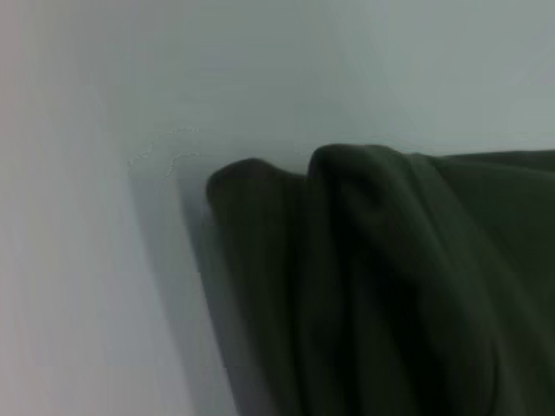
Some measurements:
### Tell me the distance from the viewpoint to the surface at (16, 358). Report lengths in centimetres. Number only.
18.8

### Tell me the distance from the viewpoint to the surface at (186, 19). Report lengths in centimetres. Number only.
24.7

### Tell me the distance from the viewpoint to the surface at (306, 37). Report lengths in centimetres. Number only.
26.6

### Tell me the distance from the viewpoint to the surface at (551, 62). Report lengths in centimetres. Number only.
31.9

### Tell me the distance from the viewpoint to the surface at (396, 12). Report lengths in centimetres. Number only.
29.0

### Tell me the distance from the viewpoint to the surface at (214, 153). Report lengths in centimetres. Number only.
23.2

